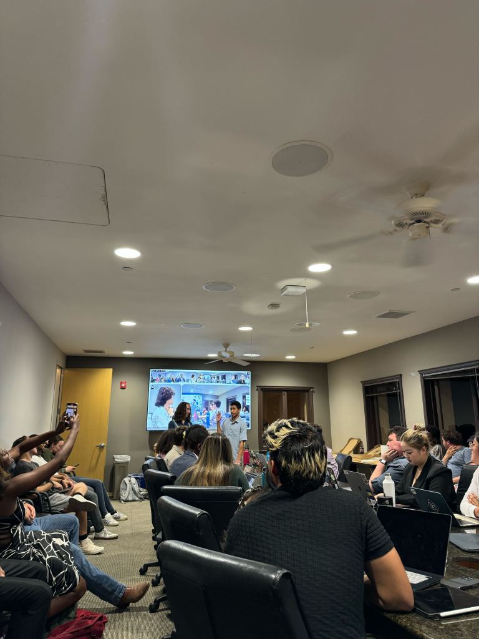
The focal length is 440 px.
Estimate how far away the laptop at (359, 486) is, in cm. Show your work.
Opposite edges: (344, 470), (373, 506)
True span ≈ 31.0 cm
Span in the image = √((373 − 344)² + (506 − 470)²) = 46 px
Distance = focal length × true span / span in the image = 440 × 31.0 / 46 = 296.5 cm
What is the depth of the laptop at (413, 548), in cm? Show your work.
Opposite edges: (414, 509), (414, 591)
True span ≈ 29.5 cm
Span in the image = 591 − 509 = 82 px
Distance = focal length × true span / span in the image = 440 × 29.5 / 82 = 158.3 cm
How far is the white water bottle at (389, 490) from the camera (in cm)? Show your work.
Opposite edges: (389, 475), (392, 505)
True span ≈ 17.5 cm
Span in the image = √((392 − 389)² + (505 − 475)²) = 30 px
Distance = focal length × true span / span in the image = 440 × 17.5 / 30 = 256.7 cm
